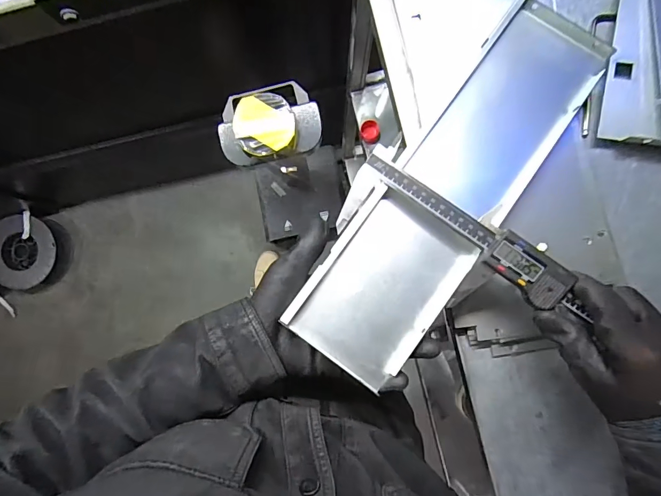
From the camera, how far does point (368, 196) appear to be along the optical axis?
36.9 cm

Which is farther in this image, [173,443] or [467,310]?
[467,310]

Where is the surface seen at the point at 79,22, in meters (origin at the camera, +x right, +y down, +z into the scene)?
(-0.356, -0.319, 0.527)

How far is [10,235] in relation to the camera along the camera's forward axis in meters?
1.365

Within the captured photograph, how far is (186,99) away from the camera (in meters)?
1.540

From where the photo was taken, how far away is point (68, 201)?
1.424 m

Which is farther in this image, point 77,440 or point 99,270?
point 99,270

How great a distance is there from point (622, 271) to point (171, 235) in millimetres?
1300

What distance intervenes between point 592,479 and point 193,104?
1625 millimetres

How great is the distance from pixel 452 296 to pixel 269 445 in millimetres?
201

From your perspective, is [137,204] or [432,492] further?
[137,204]

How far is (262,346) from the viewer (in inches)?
13.81

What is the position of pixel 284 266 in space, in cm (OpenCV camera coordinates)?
(-4.4, 1.7, 35.8)

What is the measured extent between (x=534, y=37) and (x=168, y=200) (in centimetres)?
126.0

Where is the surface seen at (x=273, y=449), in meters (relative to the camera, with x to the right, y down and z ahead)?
(-0.046, 0.158, 0.308)

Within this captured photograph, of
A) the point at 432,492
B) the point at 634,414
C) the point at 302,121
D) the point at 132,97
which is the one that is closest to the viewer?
the point at 634,414

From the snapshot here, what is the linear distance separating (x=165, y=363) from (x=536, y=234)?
0.381 metres

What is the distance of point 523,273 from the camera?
355mm

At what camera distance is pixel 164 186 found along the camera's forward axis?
1383mm

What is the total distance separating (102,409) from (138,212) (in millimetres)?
1267

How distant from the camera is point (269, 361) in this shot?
35.4 cm

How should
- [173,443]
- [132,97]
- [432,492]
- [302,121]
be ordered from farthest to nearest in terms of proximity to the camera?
[132,97] > [302,121] > [432,492] > [173,443]

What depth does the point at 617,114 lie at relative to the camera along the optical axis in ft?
1.389
